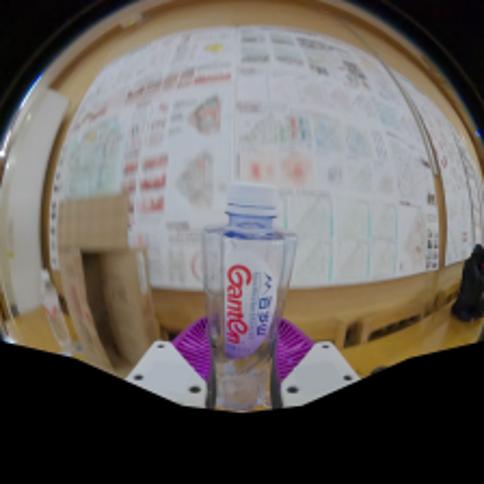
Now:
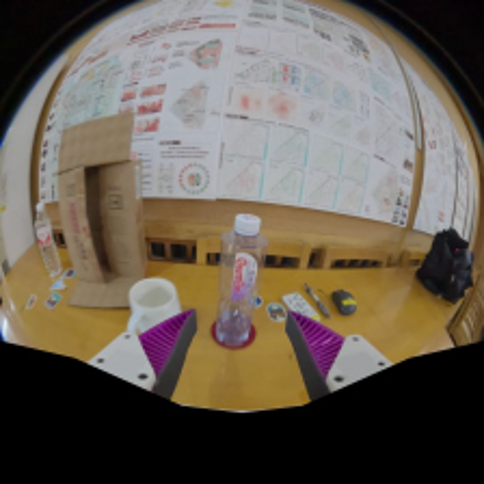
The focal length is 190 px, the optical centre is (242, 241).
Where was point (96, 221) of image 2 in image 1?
[101, 308]
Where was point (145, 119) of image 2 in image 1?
[150, 197]
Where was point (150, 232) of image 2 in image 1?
[165, 320]
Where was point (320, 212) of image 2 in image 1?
[354, 285]
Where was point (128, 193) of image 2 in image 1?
[131, 285]
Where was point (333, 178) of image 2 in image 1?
[364, 243]
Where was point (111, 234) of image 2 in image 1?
[117, 324]
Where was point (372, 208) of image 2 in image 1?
[406, 263]
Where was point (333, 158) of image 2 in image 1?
[361, 220]
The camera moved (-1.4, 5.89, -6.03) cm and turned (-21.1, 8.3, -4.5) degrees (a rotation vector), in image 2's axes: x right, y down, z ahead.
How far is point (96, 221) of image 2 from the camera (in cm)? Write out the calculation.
Same point in image 1: (101, 308)
Lens distortion: too large to triangulate
Depth ≈ 36.6 cm
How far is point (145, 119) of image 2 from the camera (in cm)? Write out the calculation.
Same point in image 1: (150, 197)
Lens distortion: too large to triangulate
Depth ≈ 40.2 cm
